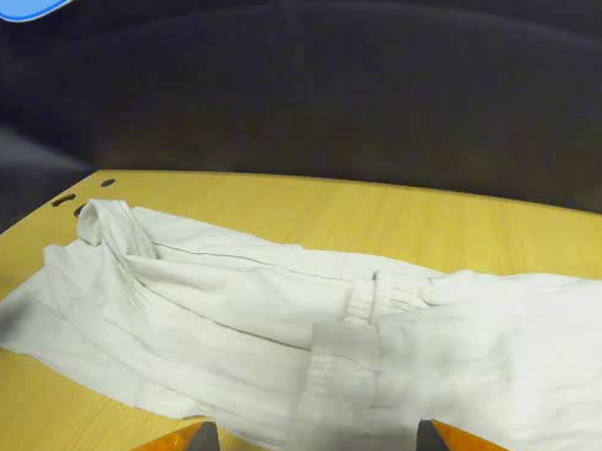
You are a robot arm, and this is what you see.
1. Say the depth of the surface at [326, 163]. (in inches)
18.3 inches
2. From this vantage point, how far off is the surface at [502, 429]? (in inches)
6.1 inches
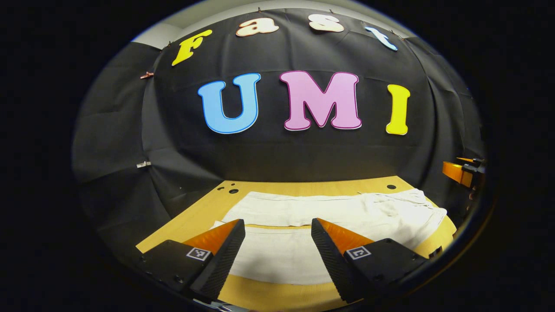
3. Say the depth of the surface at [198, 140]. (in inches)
26.2 inches
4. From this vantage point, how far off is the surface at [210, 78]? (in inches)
20.3 inches
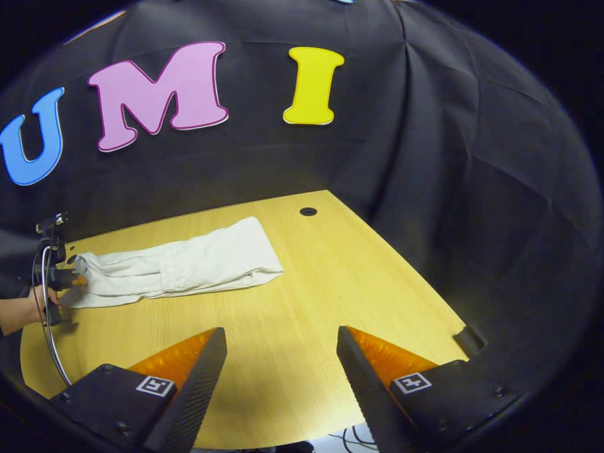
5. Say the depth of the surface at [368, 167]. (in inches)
30.5 inches
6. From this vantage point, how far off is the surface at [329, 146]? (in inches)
26.8 inches
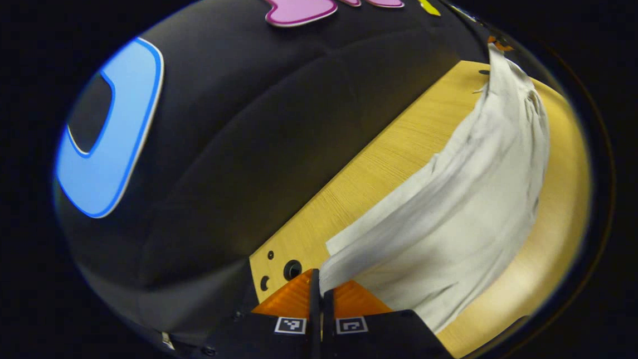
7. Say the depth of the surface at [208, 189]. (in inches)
8.8 inches
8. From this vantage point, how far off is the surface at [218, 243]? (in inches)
11.5 inches
